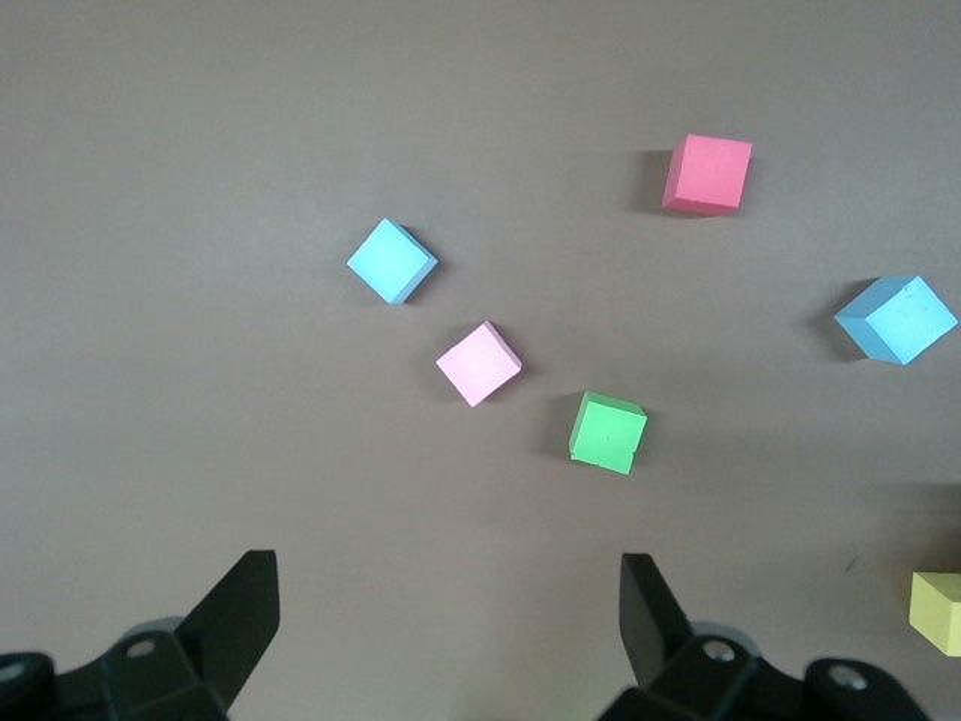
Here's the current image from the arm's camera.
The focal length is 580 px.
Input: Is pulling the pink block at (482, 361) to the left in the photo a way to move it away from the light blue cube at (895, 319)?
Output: yes
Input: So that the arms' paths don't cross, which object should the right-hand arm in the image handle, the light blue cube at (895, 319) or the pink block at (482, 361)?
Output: the light blue cube
